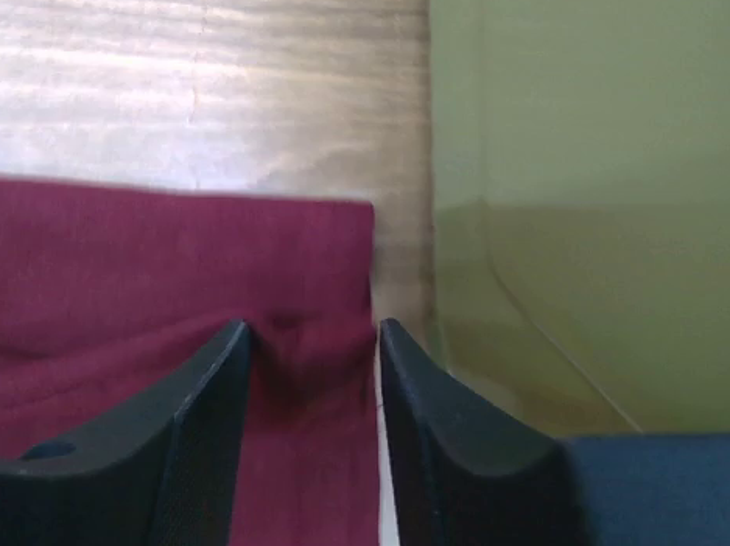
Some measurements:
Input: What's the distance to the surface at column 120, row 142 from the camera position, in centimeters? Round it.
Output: about 19 centimeters
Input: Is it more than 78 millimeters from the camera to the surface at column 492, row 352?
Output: yes
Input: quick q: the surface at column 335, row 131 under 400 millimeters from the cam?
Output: yes
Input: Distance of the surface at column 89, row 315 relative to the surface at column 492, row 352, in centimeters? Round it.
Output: about 12 centimeters
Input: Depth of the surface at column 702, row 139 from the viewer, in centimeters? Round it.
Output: about 10 centimeters
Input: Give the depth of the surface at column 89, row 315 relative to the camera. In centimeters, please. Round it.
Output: about 18 centimeters
